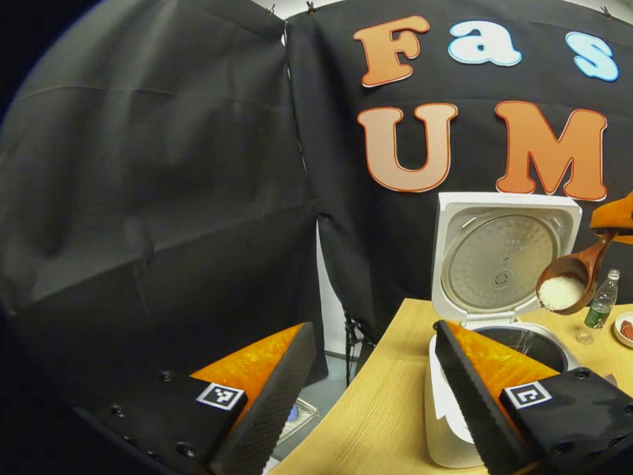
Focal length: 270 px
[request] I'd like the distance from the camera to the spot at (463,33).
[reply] 46.0 cm
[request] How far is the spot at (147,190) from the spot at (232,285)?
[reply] 34.9 cm
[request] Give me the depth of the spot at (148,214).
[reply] 46.4 cm
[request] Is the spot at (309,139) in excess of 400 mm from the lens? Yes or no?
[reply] Yes
